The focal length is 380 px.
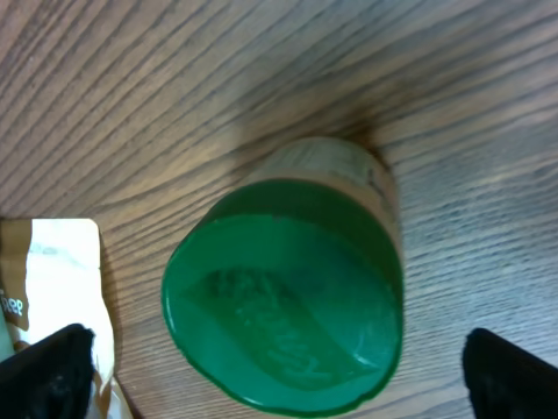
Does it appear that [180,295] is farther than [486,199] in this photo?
No

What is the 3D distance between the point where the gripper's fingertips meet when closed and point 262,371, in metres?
0.016

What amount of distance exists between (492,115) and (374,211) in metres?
0.074

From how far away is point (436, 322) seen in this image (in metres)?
0.181

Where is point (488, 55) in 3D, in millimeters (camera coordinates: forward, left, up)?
(134, -76, 56)

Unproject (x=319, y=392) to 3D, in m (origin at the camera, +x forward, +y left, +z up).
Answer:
(0.102, -0.011, -0.050)

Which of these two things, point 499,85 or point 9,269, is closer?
point 499,85

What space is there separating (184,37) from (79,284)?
0.148m

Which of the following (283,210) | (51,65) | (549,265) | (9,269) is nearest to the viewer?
(283,210)

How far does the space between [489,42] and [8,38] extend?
8.42 inches

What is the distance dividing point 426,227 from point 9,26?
0.216 meters

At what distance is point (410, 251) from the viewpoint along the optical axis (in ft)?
0.560

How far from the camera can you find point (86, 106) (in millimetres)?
186

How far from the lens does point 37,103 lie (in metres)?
0.193

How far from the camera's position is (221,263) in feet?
0.308

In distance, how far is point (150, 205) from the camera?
0.653 ft

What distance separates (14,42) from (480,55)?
0.209 metres

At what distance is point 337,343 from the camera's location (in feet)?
0.309

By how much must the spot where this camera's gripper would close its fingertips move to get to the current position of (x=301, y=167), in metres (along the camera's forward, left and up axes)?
(0.021, -0.005, 0.047)

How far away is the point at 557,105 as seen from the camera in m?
0.134

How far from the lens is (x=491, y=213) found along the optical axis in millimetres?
155

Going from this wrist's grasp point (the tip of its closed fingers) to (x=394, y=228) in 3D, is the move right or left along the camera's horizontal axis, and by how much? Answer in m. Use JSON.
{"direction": "right", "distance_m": 0.033}

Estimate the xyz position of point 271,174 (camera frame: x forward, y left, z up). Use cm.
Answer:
(11.3, 0.2, 1.1)

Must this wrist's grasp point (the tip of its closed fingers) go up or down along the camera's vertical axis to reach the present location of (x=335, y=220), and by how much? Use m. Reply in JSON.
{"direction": "up", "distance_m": 0.032}

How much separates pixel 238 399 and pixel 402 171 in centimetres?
10.7

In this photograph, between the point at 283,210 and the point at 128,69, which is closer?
the point at 283,210

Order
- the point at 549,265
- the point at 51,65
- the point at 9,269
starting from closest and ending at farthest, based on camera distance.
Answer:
the point at 549,265
the point at 51,65
the point at 9,269
